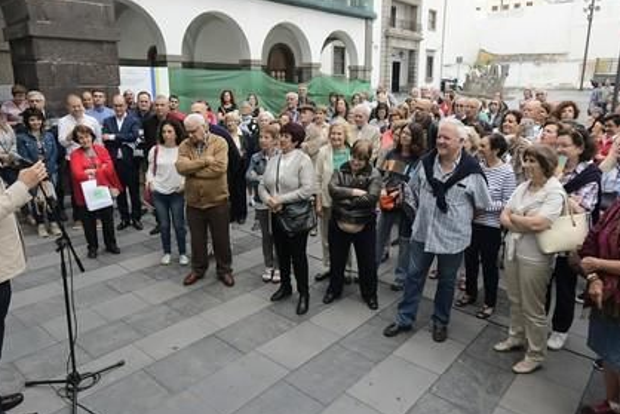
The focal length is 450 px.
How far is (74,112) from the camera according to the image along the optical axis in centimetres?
606

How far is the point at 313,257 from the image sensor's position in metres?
5.73

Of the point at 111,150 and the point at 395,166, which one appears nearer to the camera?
the point at 395,166

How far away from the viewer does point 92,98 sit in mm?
7095

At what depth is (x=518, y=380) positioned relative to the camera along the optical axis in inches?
134

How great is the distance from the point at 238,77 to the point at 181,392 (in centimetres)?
932

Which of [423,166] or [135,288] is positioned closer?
[423,166]

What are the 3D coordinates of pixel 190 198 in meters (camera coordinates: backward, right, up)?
(-4.73, -1.26, 0.10)

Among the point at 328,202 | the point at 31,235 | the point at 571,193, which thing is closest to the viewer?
the point at 571,193

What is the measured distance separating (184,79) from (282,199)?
7.27m

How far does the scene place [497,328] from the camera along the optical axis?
4.10m

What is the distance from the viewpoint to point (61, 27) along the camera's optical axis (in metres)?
7.18

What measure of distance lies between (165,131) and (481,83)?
3256 centimetres

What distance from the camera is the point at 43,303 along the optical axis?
4520mm

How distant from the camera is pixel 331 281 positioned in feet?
14.9

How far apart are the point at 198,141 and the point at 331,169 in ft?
4.65

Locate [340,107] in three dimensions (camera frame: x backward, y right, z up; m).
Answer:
(-7.77, 0.54, 1.75)

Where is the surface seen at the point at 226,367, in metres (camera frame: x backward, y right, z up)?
(-3.54, -0.64, -1.23)

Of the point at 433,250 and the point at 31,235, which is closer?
the point at 433,250

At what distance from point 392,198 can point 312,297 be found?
131cm

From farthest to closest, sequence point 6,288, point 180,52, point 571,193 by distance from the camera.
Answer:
1. point 180,52
2. point 571,193
3. point 6,288

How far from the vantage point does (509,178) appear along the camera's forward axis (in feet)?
12.9

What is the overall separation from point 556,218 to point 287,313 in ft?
8.11
